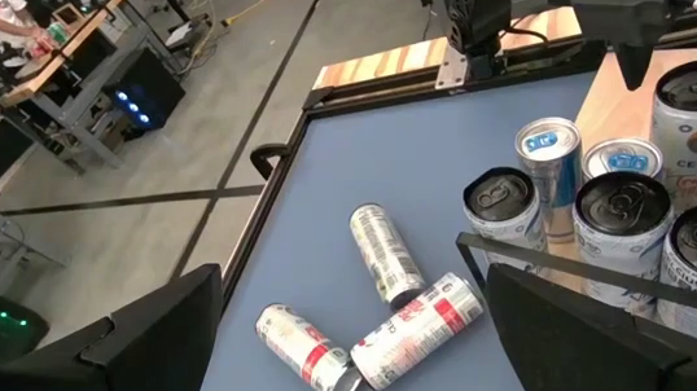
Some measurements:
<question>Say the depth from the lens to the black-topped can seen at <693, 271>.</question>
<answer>23.7 cm</answer>
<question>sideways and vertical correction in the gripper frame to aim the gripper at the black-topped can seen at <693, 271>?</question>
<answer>20.5 cm right; 5.9 cm down</answer>
